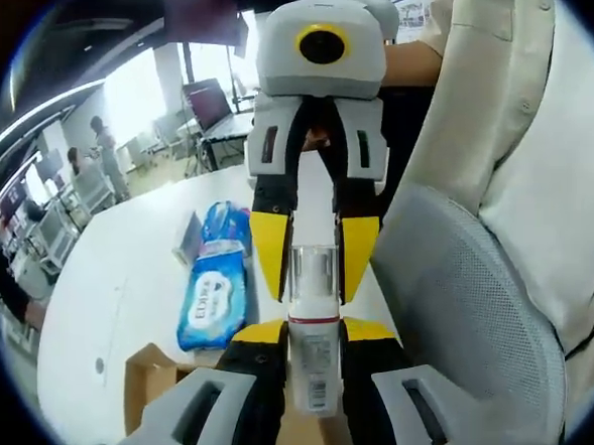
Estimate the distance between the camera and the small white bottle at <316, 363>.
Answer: It's roughly 9.9 centimeters from the lens.
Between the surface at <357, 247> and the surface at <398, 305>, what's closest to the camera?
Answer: Going with the surface at <357, 247>.
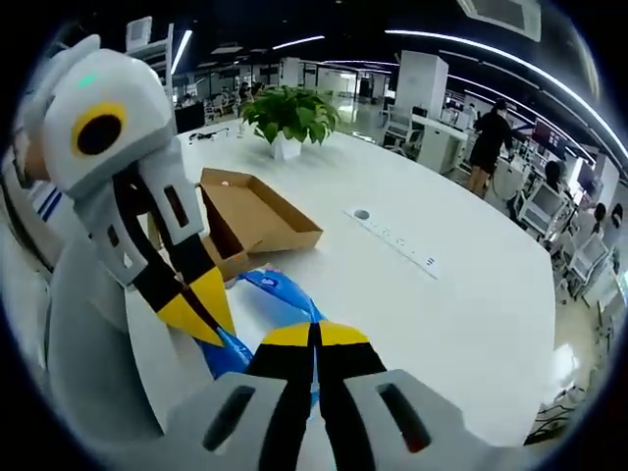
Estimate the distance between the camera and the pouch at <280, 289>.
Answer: It's roughly 15.5 centimeters from the lens.
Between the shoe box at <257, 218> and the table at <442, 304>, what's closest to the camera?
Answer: Going with the table.
